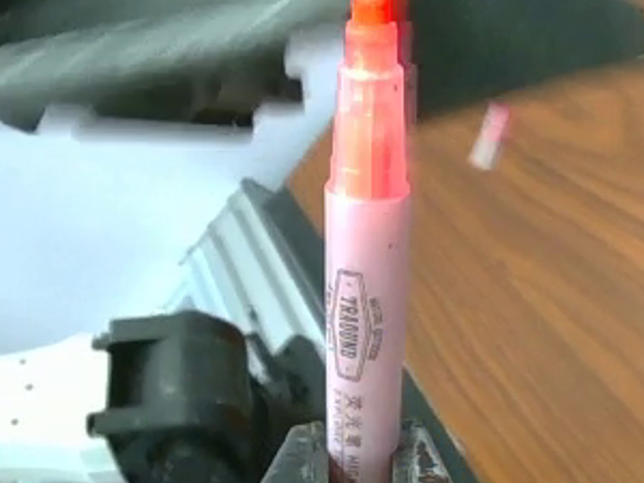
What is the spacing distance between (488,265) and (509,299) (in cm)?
3.1

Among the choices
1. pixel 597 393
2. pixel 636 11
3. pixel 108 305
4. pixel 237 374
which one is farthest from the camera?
pixel 108 305

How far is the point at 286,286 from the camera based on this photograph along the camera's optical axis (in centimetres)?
61.6

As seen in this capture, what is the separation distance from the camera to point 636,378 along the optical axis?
1.228 ft

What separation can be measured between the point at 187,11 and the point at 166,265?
24.68 inches

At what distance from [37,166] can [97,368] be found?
0.954 feet

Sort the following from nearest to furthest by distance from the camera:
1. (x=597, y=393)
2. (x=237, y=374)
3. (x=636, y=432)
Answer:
1. (x=636, y=432)
2. (x=597, y=393)
3. (x=237, y=374)

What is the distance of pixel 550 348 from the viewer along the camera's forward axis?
41.9 cm

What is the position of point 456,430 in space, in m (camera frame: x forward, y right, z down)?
(0.441, 0.072, 0.101)

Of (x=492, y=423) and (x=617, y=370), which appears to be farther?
(x=492, y=423)

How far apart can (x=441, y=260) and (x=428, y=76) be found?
1.076ft

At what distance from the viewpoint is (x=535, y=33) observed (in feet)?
0.572

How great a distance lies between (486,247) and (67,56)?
1.237 ft

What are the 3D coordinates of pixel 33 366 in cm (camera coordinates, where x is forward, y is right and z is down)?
(41.6, -14.1, 6.1)

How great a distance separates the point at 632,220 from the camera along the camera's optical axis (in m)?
0.417

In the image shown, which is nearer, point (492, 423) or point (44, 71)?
point (44, 71)

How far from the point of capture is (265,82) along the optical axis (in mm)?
208

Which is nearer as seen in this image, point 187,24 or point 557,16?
point 187,24

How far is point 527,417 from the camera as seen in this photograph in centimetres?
41.0

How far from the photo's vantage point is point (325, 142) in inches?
26.35

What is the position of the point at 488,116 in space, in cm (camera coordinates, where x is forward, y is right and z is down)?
(52.8, 10.3, -7.6)

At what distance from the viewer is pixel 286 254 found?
641mm

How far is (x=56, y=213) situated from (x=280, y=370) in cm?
24.6
